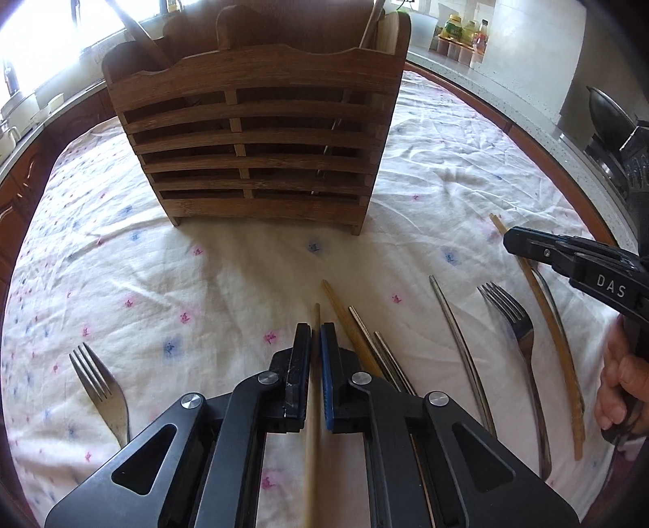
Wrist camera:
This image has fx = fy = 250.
farther from viewpoint pixel <448, 168> vs pixel <200, 357>	pixel <448, 168>
farther one between pixel <232, 444> and pixel <491, 398>	pixel <491, 398>
Distance (pixel <200, 357>, pixel <491, 398>)	17.3cm
which farther pixel <449, 238> or pixel <445, 372>	pixel <449, 238>
pixel <259, 59> depth estimate	7.5cm
direct distance pixel <445, 372>–pixel <448, 168>	20.1cm
